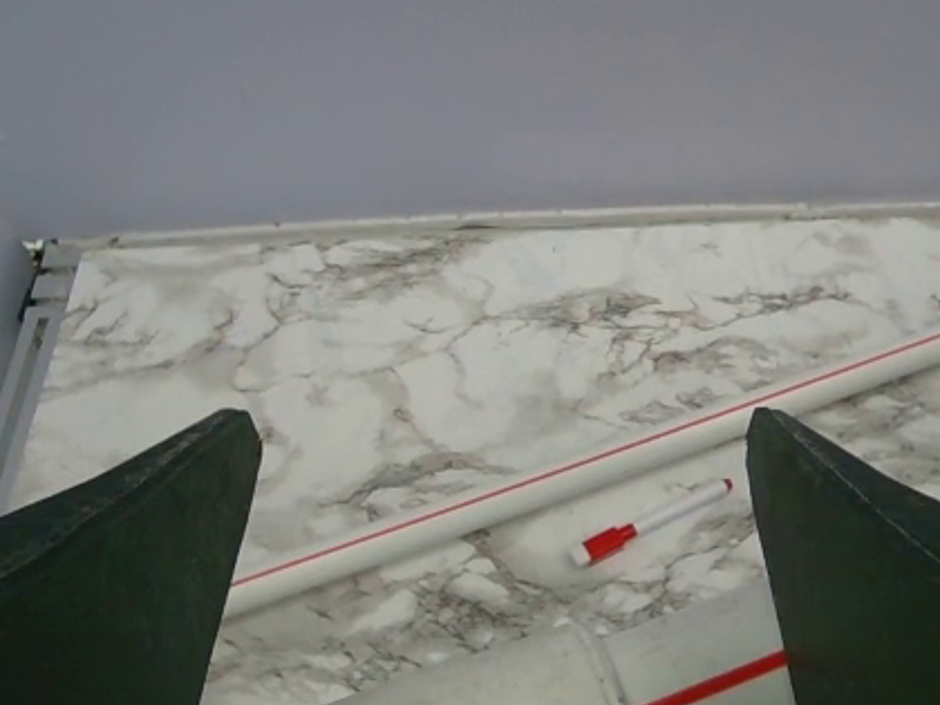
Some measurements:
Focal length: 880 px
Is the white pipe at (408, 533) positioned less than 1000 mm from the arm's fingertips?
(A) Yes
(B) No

A

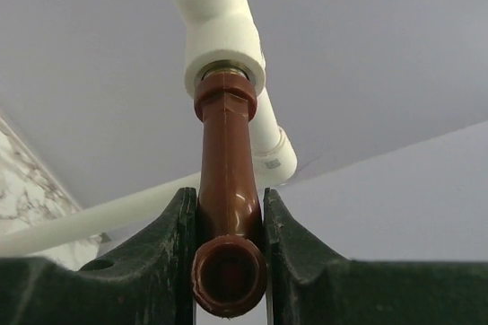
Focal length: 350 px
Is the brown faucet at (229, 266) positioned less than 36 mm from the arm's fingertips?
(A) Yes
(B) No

B

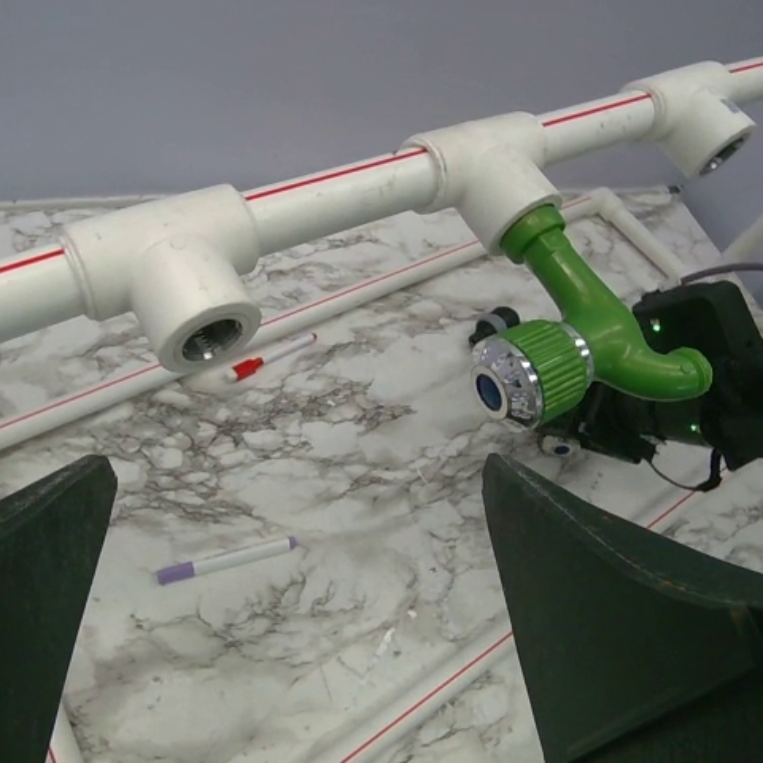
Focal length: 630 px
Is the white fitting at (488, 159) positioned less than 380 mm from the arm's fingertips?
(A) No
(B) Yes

B

